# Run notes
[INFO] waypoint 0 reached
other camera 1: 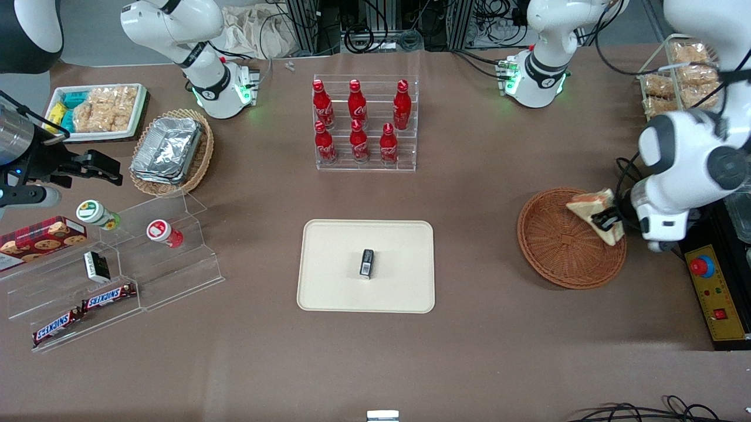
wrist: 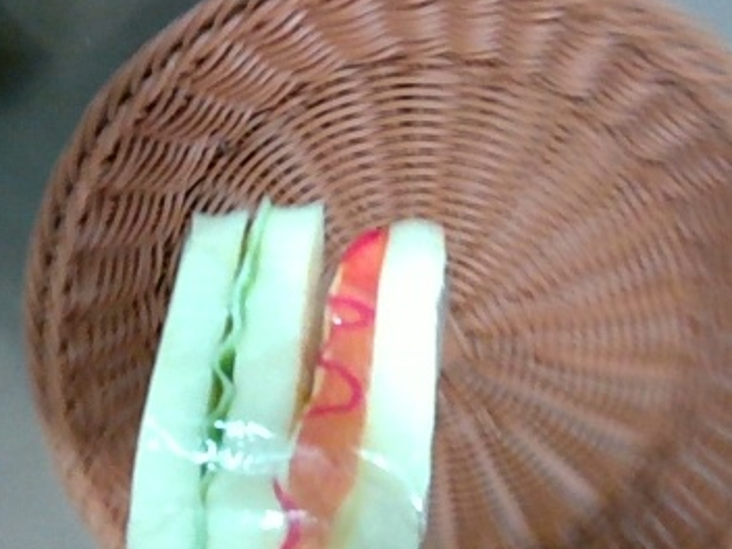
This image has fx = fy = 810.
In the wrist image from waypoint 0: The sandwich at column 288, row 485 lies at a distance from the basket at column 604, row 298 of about 22.3 centimetres.
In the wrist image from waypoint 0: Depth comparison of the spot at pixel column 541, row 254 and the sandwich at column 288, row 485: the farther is the spot at pixel column 541, row 254.
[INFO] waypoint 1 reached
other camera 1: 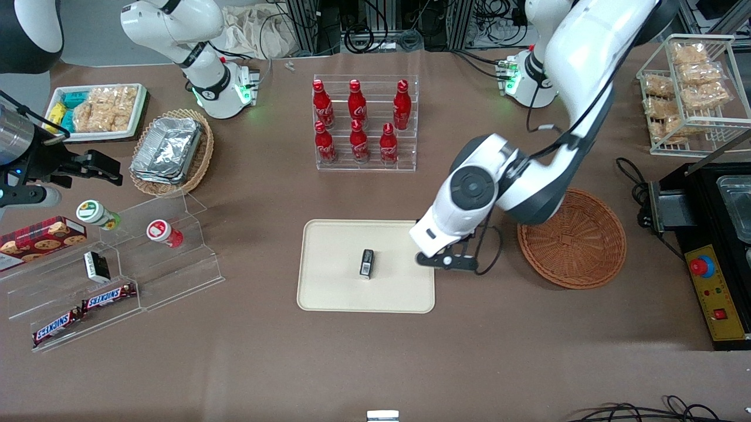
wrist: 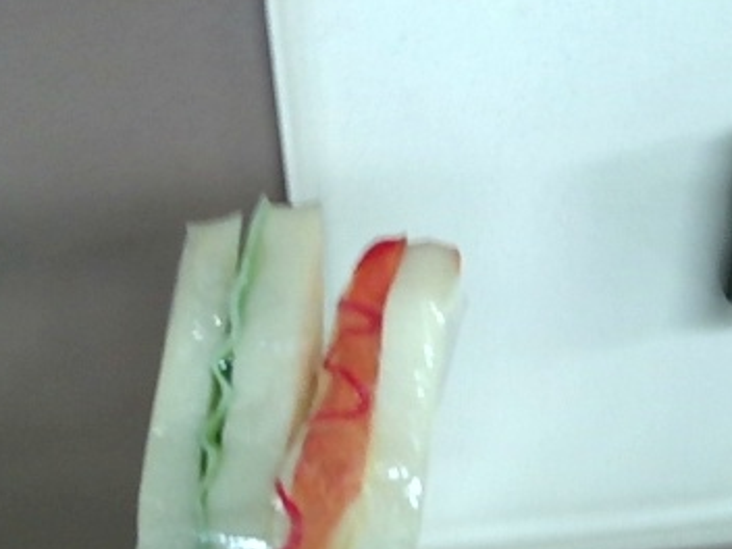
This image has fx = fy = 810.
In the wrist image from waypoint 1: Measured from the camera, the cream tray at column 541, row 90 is 30.6 centimetres away.
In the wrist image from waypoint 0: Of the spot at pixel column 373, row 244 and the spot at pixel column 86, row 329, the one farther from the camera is the spot at pixel column 86, row 329.
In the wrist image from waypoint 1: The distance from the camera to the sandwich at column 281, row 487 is 11.7 centimetres.
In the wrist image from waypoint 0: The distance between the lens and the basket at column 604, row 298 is 31.4 centimetres.
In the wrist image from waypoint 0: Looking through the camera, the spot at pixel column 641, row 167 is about 29.9 centimetres away.
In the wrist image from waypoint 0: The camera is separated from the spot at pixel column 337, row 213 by 31.2 centimetres.
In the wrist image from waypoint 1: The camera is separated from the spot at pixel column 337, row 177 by 31.1 centimetres.
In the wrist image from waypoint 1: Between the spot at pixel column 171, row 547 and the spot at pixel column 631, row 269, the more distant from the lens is the spot at pixel column 631, row 269.
